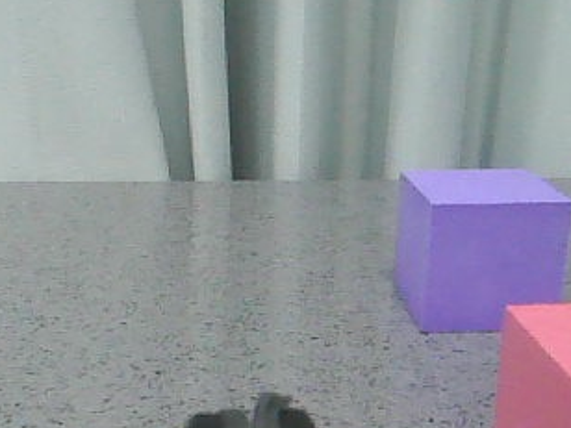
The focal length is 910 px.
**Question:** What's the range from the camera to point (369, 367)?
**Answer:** About 371 millimeters.

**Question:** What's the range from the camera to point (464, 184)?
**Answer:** About 420 millimeters.

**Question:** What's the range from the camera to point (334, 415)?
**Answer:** About 332 millimeters.

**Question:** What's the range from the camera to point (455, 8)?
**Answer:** About 647 millimeters.

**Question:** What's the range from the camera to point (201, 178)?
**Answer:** About 664 millimeters.

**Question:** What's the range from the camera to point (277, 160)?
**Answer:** About 678 millimeters.

